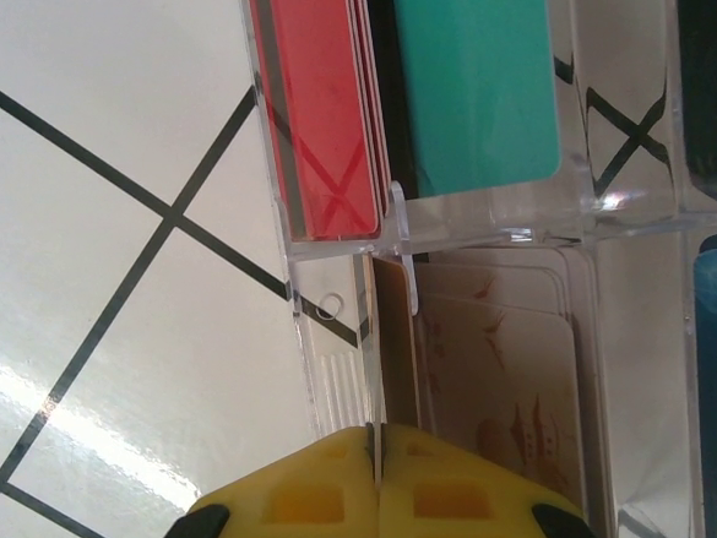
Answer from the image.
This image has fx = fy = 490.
Prompt: From where the camera stands, is the point at (x=422, y=142) or the point at (x=54, y=318) closer?
Response: the point at (x=422, y=142)

Prompt: Say whether the point at (x=473, y=517) is located less than 20 cm from the camera that shot this. Reply YES or NO.
Response: YES

Prompt: How far from the camera would you say the point at (x=245, y=115) is?
Response: around 14 cm

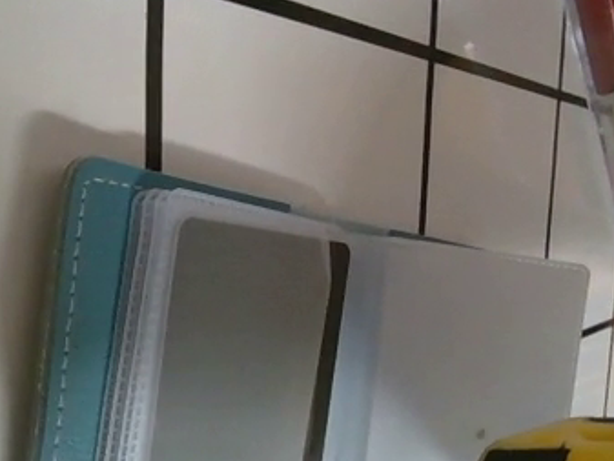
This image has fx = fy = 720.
Prompt: From where the camera stands, is the point at (x=290, y=51) or the point at (x=438, y=112) closer?
Response: the point at (x=290, y=51)

Prompt: Say whether the point at (x=336, y=401) is located less than 27 cm from the camera that shot this. Reply YES or NO.
Response: YES

Prompt: How far from the camera would you say the point at (x=246, y=79) is?
Response: around 15 cm

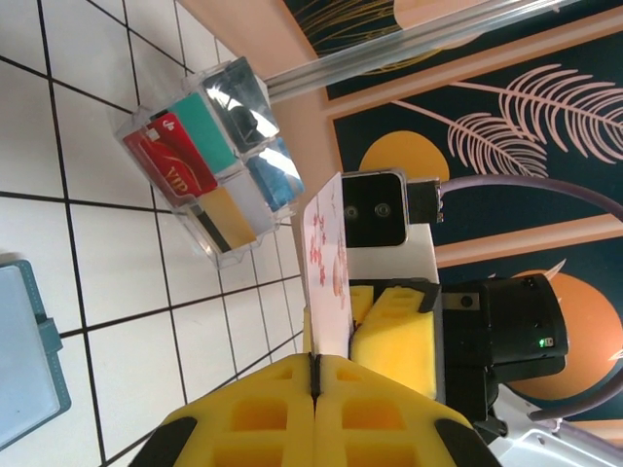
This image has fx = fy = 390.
Prompt: From where the camera stands, is the point at (x=538, y=89) or the point at (x=170, y=129) closer?
Response: the point at (x=170, y=129)

Prompt: Say whether the point at (x=282, y=15) is located less than 90 cm from the camera that shot this. Reply YES or NO.
Response: YES

Prompt: How far from the camera would you say the point at (x=74, y=195) is?
Response: around 30 cm

